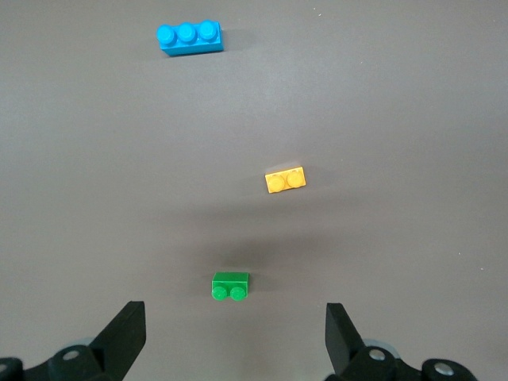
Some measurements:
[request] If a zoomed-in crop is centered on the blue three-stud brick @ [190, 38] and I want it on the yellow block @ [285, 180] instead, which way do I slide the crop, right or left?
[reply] right
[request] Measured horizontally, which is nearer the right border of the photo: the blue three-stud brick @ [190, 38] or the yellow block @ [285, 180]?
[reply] the yellow block
